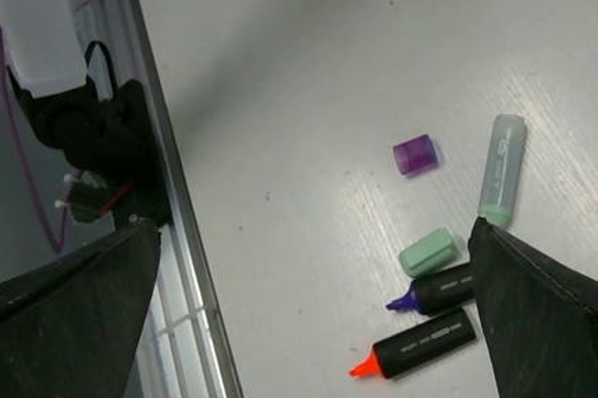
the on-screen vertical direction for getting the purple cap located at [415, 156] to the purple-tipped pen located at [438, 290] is down
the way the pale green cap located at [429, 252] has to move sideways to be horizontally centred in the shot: left.
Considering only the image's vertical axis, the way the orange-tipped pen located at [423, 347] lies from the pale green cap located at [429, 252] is down.
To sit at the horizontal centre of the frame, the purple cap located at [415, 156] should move left.
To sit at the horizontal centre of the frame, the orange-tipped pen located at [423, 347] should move left.
